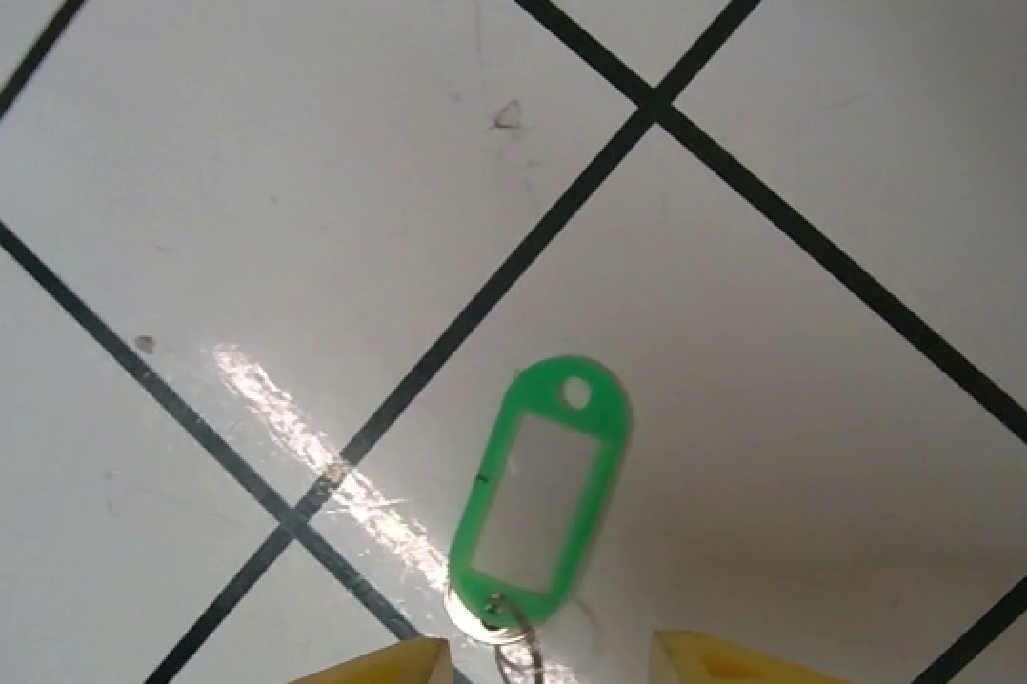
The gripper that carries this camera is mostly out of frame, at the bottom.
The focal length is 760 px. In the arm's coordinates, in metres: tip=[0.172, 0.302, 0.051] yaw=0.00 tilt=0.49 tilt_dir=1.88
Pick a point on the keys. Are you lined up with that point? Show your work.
Keys: at (543, 484)
Going straight down, the gripper lands at: (585, 589)
Gap right in the picture: about -0.007 m
Gap up in the picture: about 0.019 m
Picture right, in the arm's axes = (cos(yaw), sin(yaw)) = (cos(0.00), sin(0.00)) = (1.000, 0.000)
Picture up, in the arm's axes = (-sin(yaw), cos(yaw)) = (0.000, 1.000)
Move = gap right * picture right + gap up * picture up = -0.007 * (1.000, 0.000) + 0.019 * (0.000, 1.000) = (-0.007, 0.019) m
Goal = tip + move = (0.172, 0.302) + (-0.007, 0.019) = (0.165, 0.321) m
Distance to move = sqrt((-0.007)^2 + 0.019^2) = 0.02025 m
Lined up (within 0.02 m)? 0.02025 >= 0.02, so no
